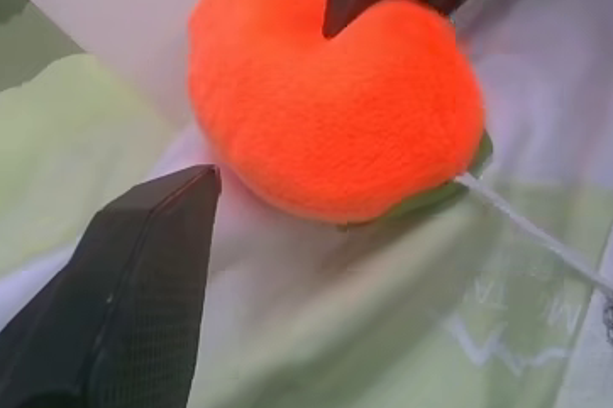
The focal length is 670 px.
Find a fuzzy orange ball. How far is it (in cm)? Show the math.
Location: (344, 126)
Edges: (189, 74), (483, 133)
Apparent size = √((483 − 189)² + (133 − 74)²) = 300 px
Real size ≈ 7.5 cm
Distance = focal length × real size / apparent size = 670 × 7.5 / 300 = 16.8 cm
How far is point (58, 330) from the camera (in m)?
0.06
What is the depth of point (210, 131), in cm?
16.3
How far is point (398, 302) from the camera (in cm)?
15.8
